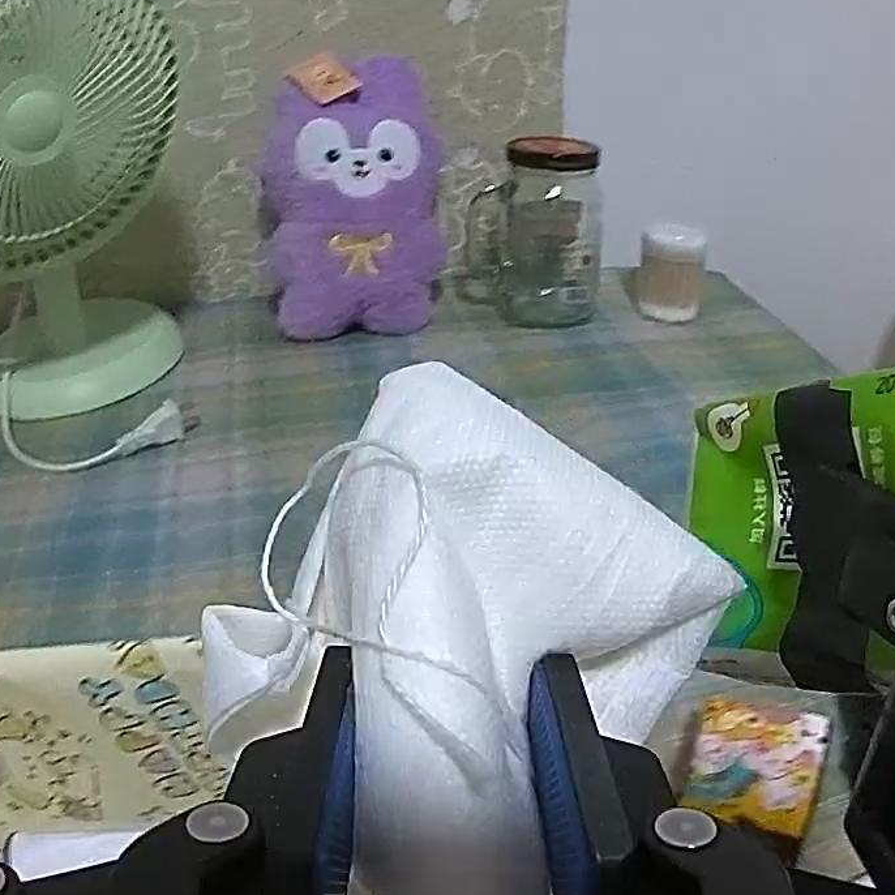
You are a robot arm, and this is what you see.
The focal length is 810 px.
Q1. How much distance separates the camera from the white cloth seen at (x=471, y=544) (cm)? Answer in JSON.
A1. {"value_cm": 11.7}

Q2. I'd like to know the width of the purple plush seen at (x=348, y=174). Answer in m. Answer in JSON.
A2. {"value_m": 0.127}

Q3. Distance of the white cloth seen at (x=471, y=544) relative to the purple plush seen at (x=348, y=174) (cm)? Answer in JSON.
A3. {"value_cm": 49.9}

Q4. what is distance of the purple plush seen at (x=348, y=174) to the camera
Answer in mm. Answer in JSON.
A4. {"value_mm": 557}

